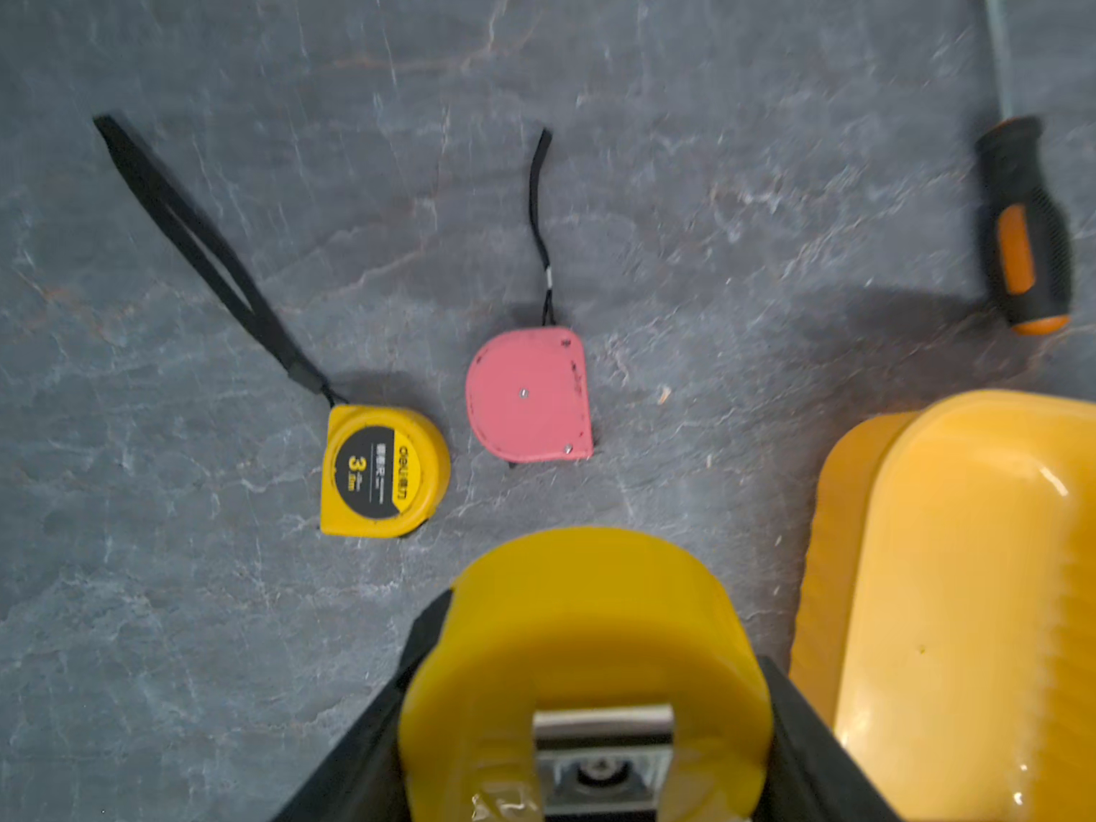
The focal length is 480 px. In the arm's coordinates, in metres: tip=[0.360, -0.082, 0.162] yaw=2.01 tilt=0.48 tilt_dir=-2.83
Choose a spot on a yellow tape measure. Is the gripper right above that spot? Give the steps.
Yellow tape measure: pixel (579, 599)
Going straight down, the gripper lands at: (583, 691)
Offset right in the picture: about -0.002 m
Offset up in the picture: about 0.026 m
Picture right, in the arm's axes = (cos(yaw), sin(yaw)) = (cos(2.01), sin(2.01)) = (-0.425, 0.905)
Picture up, in the arm's axes = (-sin(yaw), cos(yaw)) = (-0.905, -0.425)
Move = offset right * picture right + offset up * picture up = -0.002 * (-0.425, 0.905) + 0.026 * (-0.905, -0.425) = (-0.023, -0.013) m
New position = tip + move = (0.360, -0.082) + (-0.023, -0.013) = (0.337, -0.095) m
Distance to move = sqrt((-0.023)^2 + (-0.013)^2) = 0.026 m
Lined up (within 0.02 m)? 0.026 >= 0.02, so no
